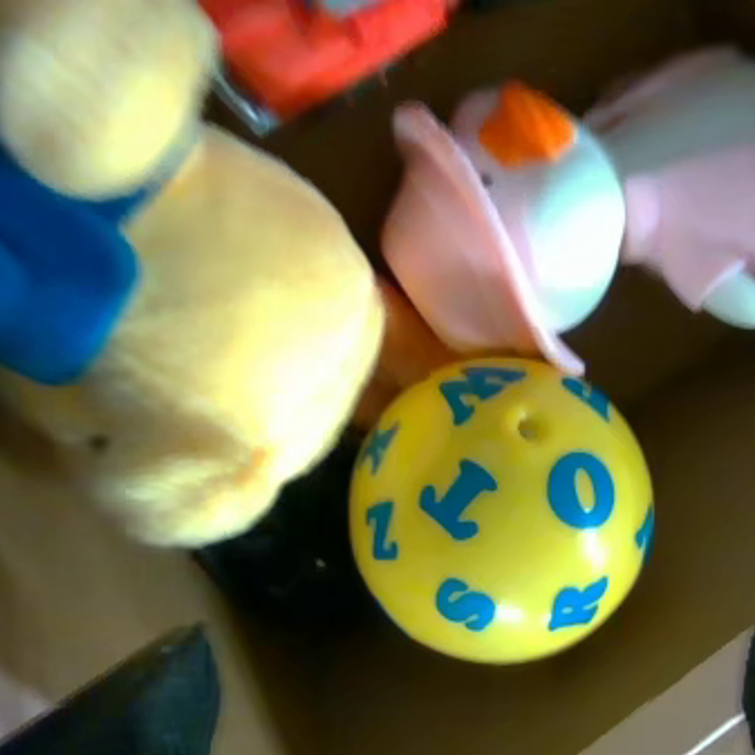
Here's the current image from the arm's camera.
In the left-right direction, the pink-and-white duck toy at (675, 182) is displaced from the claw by 4 centimetres to the right.
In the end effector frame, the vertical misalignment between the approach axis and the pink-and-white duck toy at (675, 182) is 5 centimetres up.
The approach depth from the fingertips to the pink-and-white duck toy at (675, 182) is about 9 centimetres.
